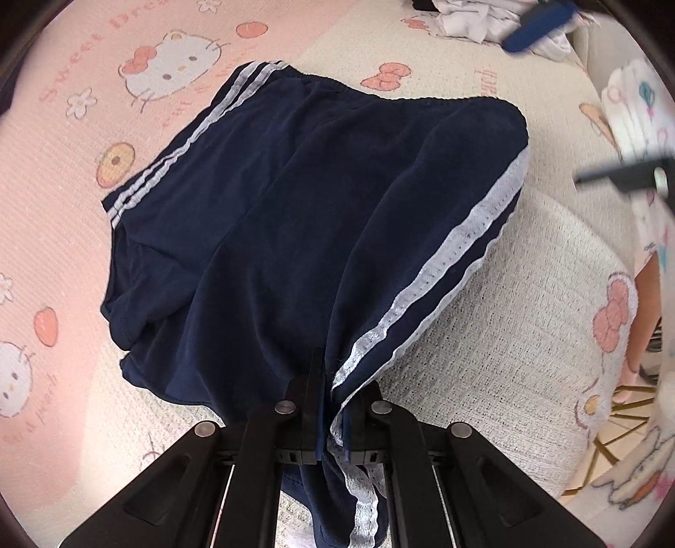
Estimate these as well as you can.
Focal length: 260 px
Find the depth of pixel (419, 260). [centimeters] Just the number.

10.3

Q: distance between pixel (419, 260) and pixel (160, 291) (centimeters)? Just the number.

16.9

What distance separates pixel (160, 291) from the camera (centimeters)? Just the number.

15.7

